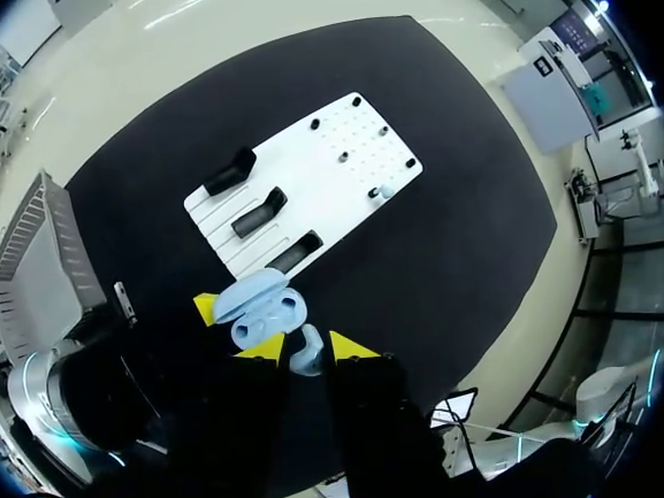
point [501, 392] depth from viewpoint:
35.4 in
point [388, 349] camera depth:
11.6 in
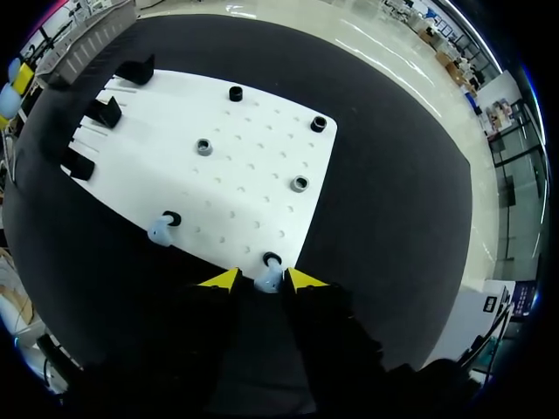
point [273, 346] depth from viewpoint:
5.0 in
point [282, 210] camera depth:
5.6 in
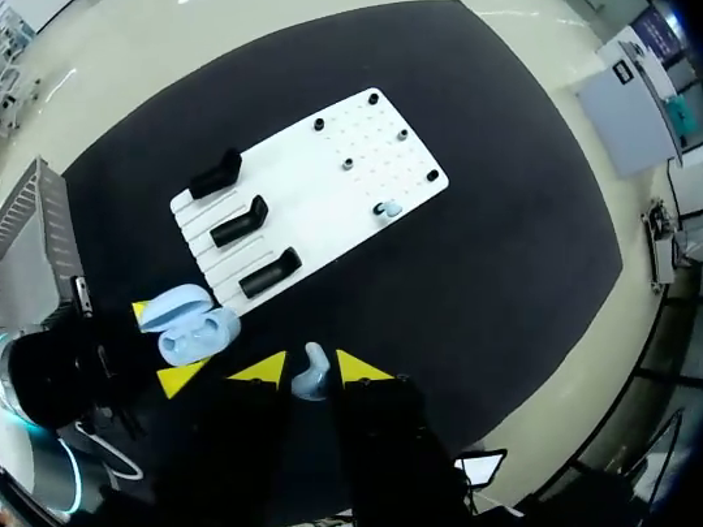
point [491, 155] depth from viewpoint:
12.8 in
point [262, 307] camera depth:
10.8 in
